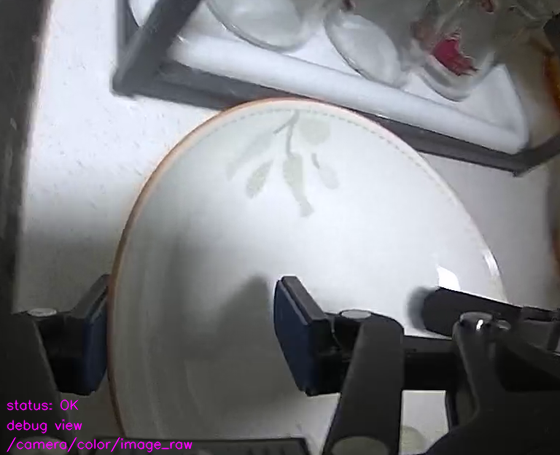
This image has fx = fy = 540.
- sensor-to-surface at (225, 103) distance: 22.1 centimetres
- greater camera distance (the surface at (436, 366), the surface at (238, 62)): the surface at (238, 62)
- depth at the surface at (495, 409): 7.2 centimetres
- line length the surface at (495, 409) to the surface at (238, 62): 17.5 centimetres
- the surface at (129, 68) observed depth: 18.4 centimetres
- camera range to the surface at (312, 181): 20.5 centimetres
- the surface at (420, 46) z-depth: 29.9 centimetres
